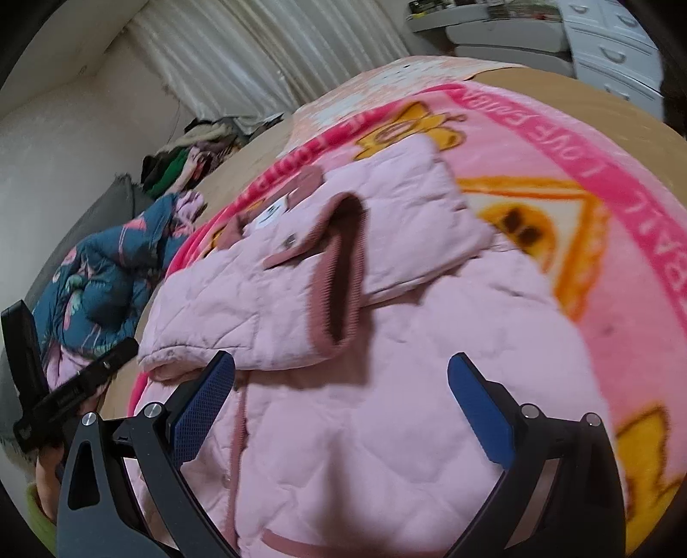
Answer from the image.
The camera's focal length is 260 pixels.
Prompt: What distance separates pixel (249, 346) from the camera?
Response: Close to 194 mm.

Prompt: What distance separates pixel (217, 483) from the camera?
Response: Close to 164 mm.

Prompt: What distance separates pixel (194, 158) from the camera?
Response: Close to 1673 mm.

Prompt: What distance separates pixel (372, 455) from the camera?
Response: Close to 134 mm.

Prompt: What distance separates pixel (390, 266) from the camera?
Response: Close to 192 mm.

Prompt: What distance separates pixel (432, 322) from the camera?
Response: Close to 170 mm.

